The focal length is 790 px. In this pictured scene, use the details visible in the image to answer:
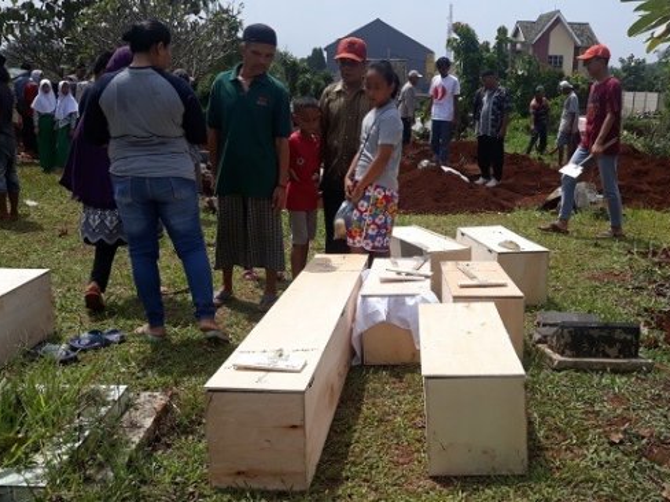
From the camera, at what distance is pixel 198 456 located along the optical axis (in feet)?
10.3

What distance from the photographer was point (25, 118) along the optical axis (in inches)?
578

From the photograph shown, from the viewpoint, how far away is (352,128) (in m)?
5.23

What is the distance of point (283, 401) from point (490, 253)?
2882 millimetres

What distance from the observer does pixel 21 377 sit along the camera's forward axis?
133 inches

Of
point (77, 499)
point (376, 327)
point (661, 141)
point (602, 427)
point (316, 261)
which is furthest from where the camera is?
point (661, 141)

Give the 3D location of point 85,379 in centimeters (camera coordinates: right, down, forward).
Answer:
(-103, 53, 328)

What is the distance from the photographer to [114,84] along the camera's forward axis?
3999mm

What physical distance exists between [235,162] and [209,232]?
3223 millimetres

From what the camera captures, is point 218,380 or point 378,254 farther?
point 378,254

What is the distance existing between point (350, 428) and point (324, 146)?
253 centimetres

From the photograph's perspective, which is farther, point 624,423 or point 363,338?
point 363,338

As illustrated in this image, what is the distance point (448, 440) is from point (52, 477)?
4.64ft

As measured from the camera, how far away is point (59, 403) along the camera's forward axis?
3053mm

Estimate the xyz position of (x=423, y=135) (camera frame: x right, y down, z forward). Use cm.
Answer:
(240, -315, 2124)

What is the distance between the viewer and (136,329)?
4.69 m

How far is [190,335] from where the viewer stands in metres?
4.65

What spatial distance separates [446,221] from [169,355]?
5.27m

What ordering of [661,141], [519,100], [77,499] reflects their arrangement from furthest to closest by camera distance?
[519,100] > [661,141] > [77,499]

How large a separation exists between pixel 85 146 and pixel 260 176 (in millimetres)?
1148

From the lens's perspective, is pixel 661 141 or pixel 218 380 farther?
pixel 661 141

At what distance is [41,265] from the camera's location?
6466 millimetres

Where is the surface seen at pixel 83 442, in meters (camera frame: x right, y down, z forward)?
(-0.92, 0.70, 2.91)
